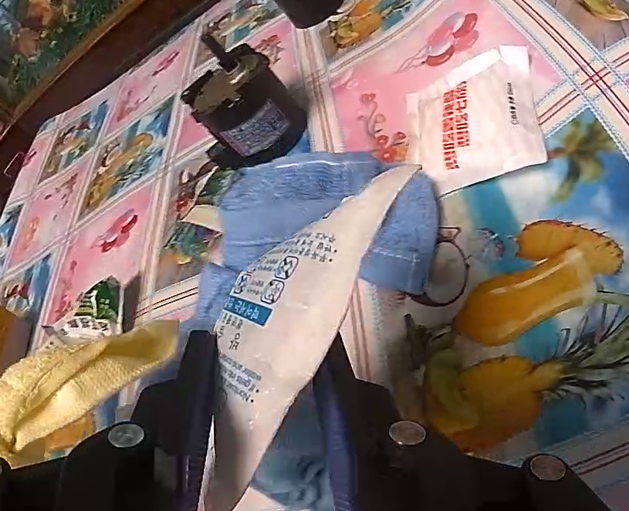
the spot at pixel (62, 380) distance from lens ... 16.0 centimeters
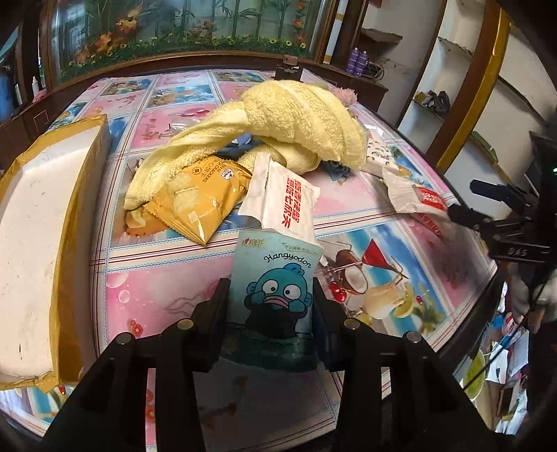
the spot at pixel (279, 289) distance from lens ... 9.9 centimeters
